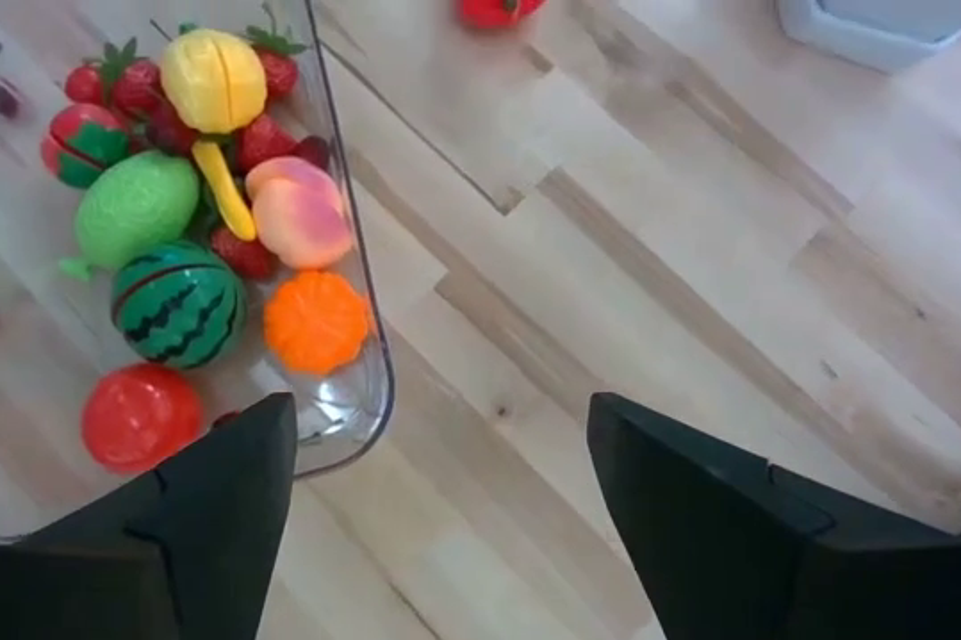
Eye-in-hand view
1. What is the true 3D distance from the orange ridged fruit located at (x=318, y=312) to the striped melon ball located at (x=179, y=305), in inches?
about 2.5 in
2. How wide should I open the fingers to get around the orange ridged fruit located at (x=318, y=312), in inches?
about 2.0 in
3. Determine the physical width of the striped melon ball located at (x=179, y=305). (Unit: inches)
about 2.2 in
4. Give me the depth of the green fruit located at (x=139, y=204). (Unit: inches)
about 11.1 in
